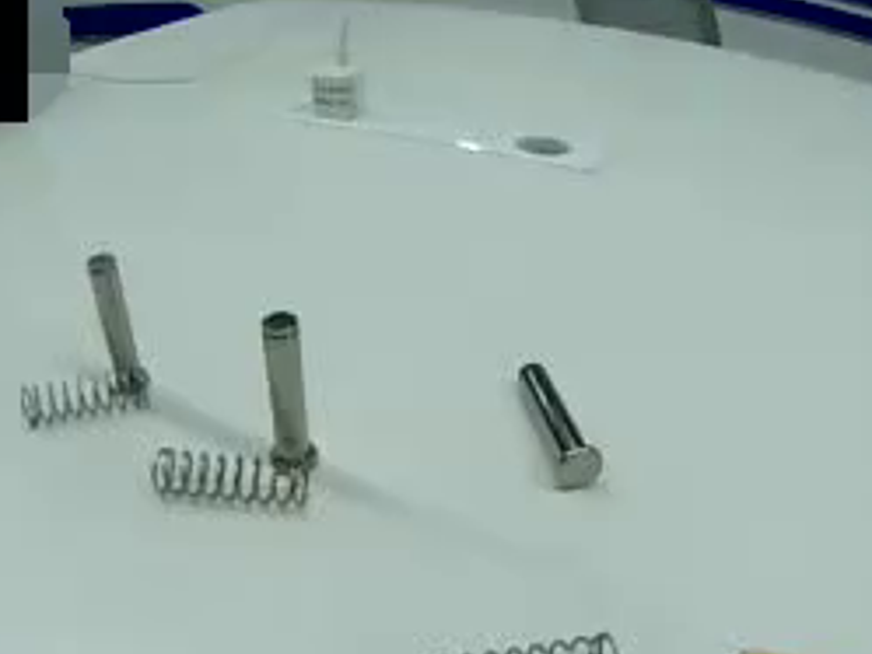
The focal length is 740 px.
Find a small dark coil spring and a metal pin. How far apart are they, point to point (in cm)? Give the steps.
Small dark coil spring: pixel (190, 473), depth ≈ 23.8 cm
Metal pin: pixel (579, 463), depth ≈ 23.2 cm
Difference in the image plane ≈ 12.9 cm
Depth difference = 23.8 - 23.2 = 0.6 cm
Total distance = √(difference in the image plane² + depth difference²) = √(12.9² + 0.6²) = 12.9 cm
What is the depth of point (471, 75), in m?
0.703
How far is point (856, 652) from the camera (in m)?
0.169
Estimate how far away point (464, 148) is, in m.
0.516
